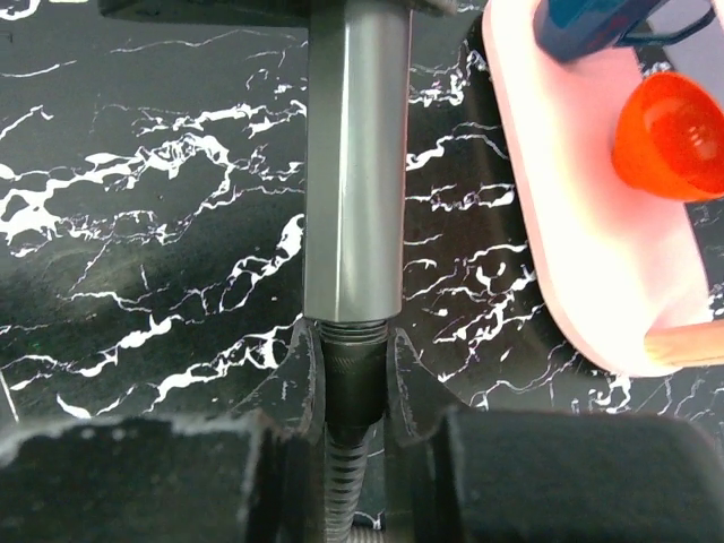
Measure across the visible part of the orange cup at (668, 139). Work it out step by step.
Physical span ~ 10.4 cm
Endpoints: (668, 72), (668, 197)
Span in the image = 197 - 72 = 125 px
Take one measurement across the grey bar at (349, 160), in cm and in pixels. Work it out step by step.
Physical span ~ 2.5 cm
Endpoints: (308, 160), (404, 162)
Span in the image = sqrt((404 - 308)**2 + (162 - 160)**2) = 96 px
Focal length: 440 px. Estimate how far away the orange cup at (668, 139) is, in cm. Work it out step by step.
Distance from the camera = focal length * physical span / span in the image = 440 * 10.4 / 125 = 36.6 cm
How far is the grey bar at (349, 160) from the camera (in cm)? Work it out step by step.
Distance from the camera = focal length * physical span / span in the image = 440 * 2.5 / 96 = 11.5 cm
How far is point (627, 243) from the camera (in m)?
0.37
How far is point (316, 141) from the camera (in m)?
0.11
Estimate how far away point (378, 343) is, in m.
0.12
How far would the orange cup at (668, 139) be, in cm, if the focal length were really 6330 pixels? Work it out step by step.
Distance from the camera = focal length * physical span / span in the image = 6330 * 10.4 / 125 = 526.7 cm
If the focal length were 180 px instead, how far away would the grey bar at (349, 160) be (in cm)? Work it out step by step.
Distance from the camera = focal length * physical span / span in the image = 180 * 2.5 / 96 = 4.7 cm
